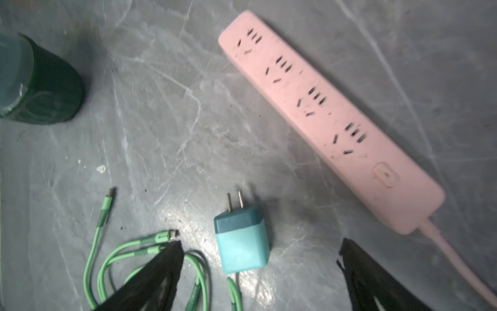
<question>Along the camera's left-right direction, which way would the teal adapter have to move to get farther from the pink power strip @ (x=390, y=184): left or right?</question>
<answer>left</answer>
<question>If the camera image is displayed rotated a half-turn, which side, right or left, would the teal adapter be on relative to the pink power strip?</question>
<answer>right</answer>
